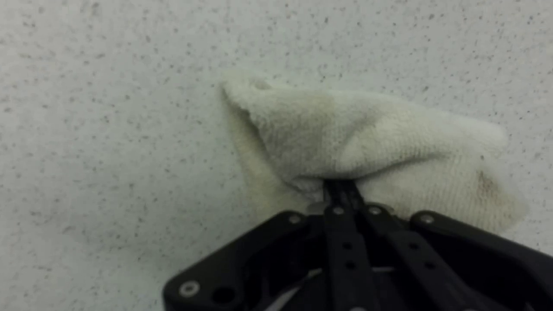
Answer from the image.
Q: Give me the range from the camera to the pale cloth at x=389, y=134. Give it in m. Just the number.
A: 0.142
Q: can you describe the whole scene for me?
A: a light speckled surface fills the background, with a bunched-up off-white cloth lying on it. a black gripper with visible screws reaches in from the bottom edge, its tip right at the cloth.
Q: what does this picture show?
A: a black robot gripper is at a crumpled off-white cloth on a pale speckled surface.
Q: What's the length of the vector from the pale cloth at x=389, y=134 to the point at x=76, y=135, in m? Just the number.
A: 0.145
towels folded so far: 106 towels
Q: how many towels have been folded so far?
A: 106 towels have been folded so far.
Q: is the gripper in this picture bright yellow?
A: no, the gripper is black.
